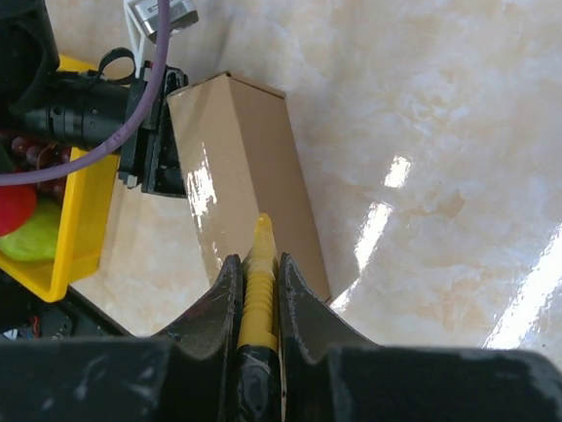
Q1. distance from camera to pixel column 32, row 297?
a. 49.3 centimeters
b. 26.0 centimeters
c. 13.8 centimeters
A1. a. 49.3 centimeters

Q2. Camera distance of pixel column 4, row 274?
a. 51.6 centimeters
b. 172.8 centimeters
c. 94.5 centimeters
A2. a. 51.6 centimeters

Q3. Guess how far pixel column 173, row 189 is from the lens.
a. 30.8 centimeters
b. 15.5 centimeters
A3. a. 30.8 centimeters

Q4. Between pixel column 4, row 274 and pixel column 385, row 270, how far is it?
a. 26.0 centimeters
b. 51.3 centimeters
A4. b. 51.3 centimeters

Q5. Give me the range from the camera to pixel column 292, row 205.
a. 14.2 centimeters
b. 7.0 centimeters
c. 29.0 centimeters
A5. c. 29.0 centimeters

